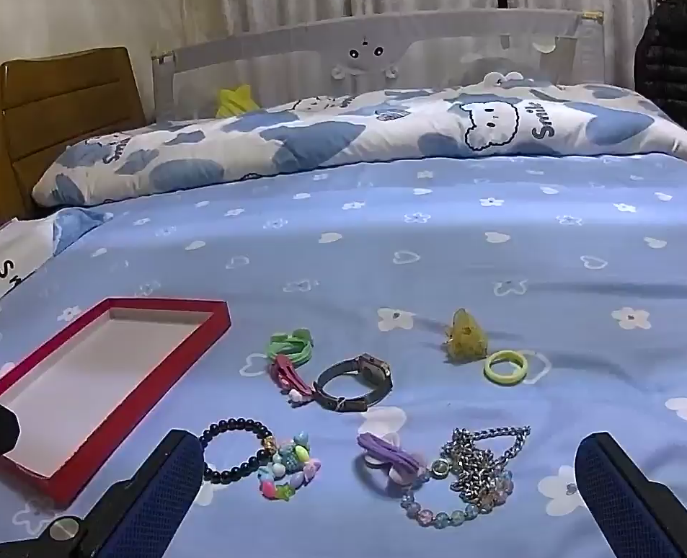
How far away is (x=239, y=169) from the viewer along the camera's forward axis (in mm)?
1131

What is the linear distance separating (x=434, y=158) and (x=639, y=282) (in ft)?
2.39

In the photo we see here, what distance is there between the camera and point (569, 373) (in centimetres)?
33.0

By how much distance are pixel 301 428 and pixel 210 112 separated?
182.7 centimetres

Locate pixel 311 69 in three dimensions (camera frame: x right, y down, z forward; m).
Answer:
(-0.144, -0.853, 1.665)

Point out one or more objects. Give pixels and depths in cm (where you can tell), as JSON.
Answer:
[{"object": "colourful bead bracelet", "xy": [289, 471]}, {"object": "silver chain", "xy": [476, 460]}, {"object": "purple hair tie", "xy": [390, 453]}, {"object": "watch", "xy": [354, 384], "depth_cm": 36.7}, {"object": "black bead bracelet", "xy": [235, 449]}, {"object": "yellow clip", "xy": [466, 341], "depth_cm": 37.6}]

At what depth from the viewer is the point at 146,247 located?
2.556ft

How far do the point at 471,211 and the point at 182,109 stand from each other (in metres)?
1.63

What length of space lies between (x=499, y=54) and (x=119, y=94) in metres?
1.58

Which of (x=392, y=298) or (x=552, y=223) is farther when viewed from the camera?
(x=552, y=223)

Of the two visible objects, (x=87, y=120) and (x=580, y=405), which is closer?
(x=580, y=405)

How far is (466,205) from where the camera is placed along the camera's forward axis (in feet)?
2.44

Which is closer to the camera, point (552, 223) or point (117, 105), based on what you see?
point (552, 223)

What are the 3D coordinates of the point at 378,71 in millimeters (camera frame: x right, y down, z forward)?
(124, -827, 1621)

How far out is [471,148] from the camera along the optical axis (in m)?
1.07

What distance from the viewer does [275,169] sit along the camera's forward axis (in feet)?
3.68

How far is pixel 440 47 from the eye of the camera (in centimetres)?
155.0

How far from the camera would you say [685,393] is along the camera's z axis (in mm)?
272
